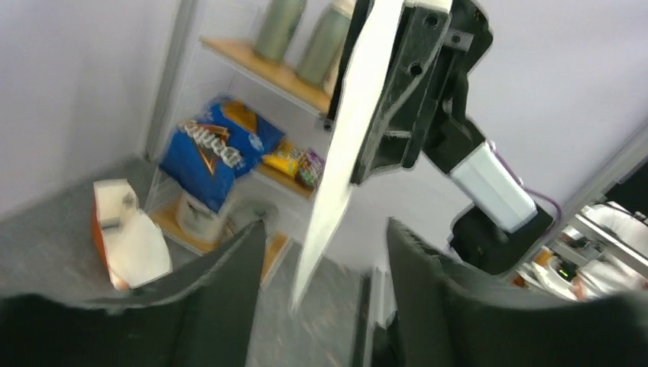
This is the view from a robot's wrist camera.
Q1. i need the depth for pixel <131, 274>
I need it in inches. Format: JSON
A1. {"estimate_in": 22.9}

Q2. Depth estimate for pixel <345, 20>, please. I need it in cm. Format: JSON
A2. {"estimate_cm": 58.8}

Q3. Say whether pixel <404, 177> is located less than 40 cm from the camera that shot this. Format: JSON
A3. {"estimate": false}

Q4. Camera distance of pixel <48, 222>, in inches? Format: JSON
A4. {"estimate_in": 24.1}

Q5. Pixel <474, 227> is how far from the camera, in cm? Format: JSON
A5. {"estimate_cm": 49.5}

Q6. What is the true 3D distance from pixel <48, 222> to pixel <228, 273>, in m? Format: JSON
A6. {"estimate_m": 0.721}

